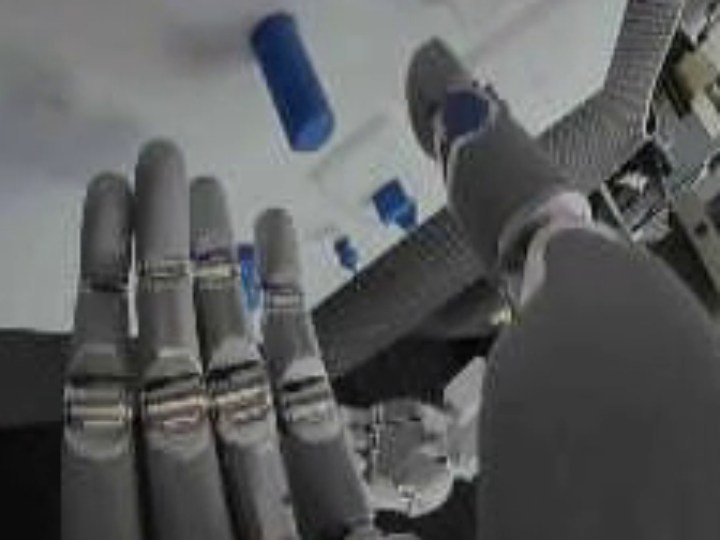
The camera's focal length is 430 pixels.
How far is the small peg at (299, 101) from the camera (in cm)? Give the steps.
Physical span ≈ 4.3 cm
Edges: (267, 16), (318, 148)
Span in the image = √((318 - 267)² + (148 - 16)²) = 142 px
Depth = focal length × physical span / span in the image = 430 × 4.3 / 142 = 13.0 cm
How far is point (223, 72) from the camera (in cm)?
14.7
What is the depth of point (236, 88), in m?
0.157
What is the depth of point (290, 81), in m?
0.126
